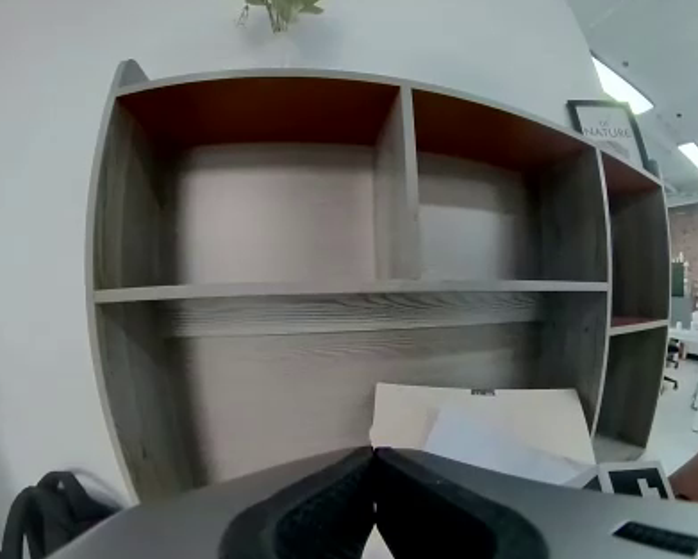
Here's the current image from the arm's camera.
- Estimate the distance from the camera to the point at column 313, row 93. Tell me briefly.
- Estimated at 28.0 cm.
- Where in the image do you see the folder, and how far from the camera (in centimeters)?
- column 488, row 402, 33.0 cm
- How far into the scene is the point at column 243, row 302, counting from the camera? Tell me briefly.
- Roughly 34.0 cm.
